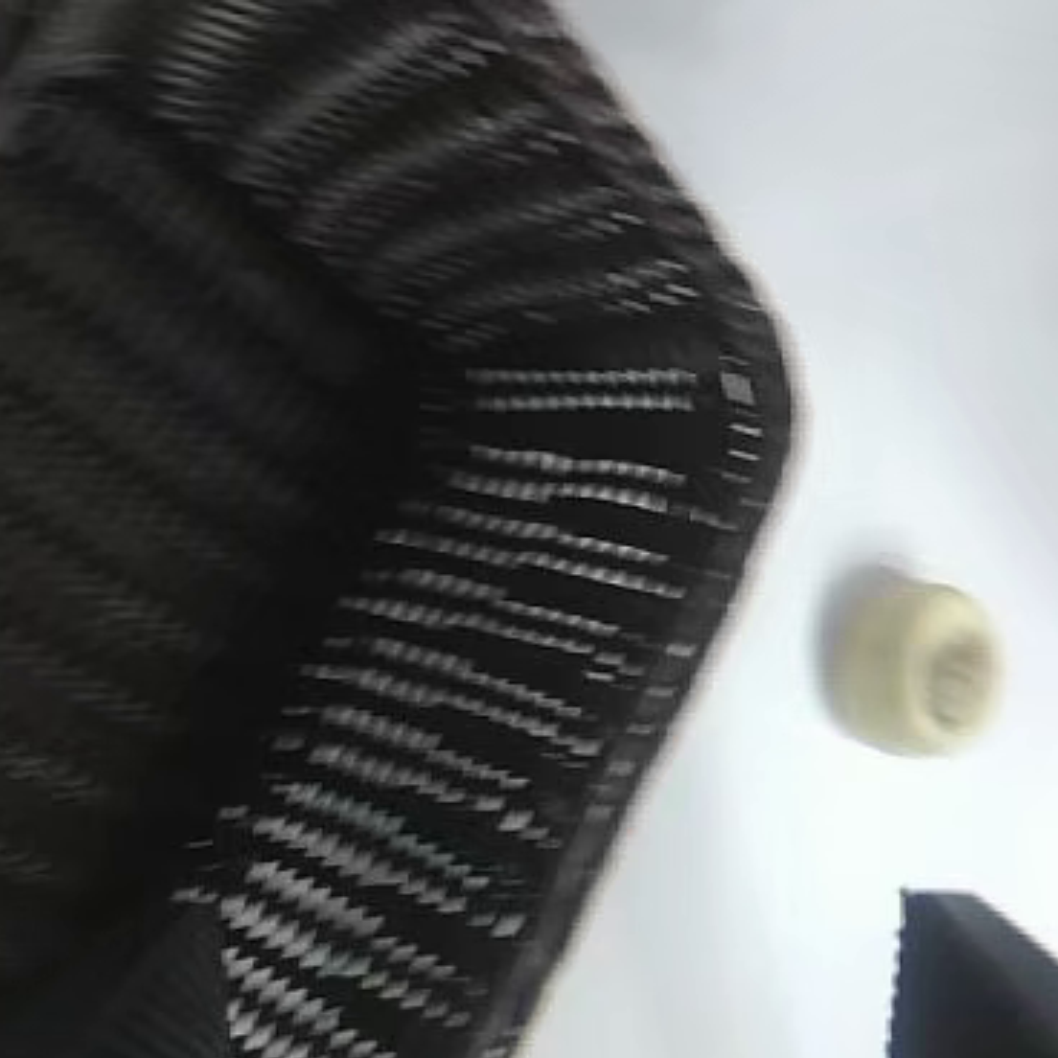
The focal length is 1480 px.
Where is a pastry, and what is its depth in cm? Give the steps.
Location: (909, 656)
Opposite edges: (918, 582), (918, 754)
Apparent span = 754 - 582 = 172 px
Physical span ≈ 6.2 cm
Depth = focal length · physical span / apparent span = 1480 · 6.2 / 172 = 53.3 cm
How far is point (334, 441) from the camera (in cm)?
38.1
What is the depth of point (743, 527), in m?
0.350
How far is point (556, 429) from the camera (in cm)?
38.4
